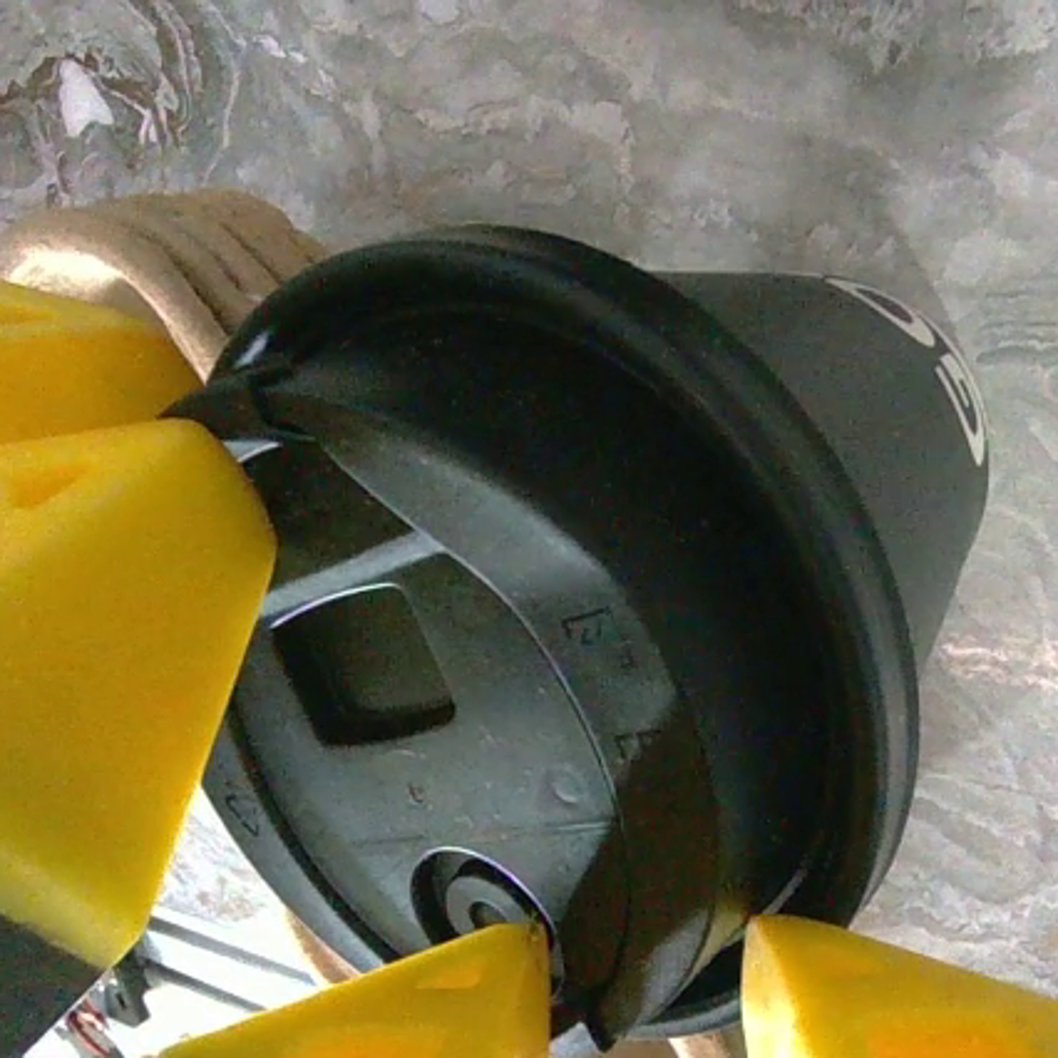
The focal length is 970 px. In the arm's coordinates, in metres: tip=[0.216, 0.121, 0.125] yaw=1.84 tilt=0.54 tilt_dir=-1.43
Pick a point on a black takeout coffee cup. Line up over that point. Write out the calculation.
Black takeout coffee cup: pixel (669, 547)
Spot straight below the gripper: (655, 964)
Offset right in the image ≈ 0.002 m
Offset up in the image ≈ 0.043 m
Image right, in the arm's axes = (cos(yaw), sin(yaw)) = (cos(1.84), sin(1.84)) = (-0.266, 0.964)
Image up, in the arm's axes = (-sin(yaw), cos(yaw)) = (-0.964, -0.266)
Move = offset right × image right + offset up × image up = 0.002 × (-0.266, 0.964) + 0.043 × (-0.964, -0.266) = (-0.042, -0.010) m
Target = tip + move = (0.216, 0.121) + (-0.042, -0.010) = (0.174, 0.111) m
Length of the move = √((-0.042)² + (-0.010)²) = 0.043 m
Lined up to begin with (within 0.02 m)? 0.043 ≥ 0.02, so no
